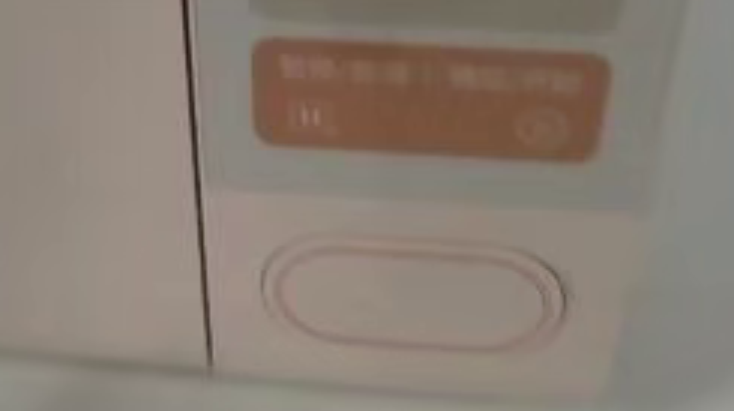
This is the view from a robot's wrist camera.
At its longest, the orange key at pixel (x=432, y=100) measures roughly two inches.
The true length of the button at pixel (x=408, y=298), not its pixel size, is two inches.
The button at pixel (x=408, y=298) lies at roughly nine inches from the camera.
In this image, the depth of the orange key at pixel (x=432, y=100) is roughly eight inches.
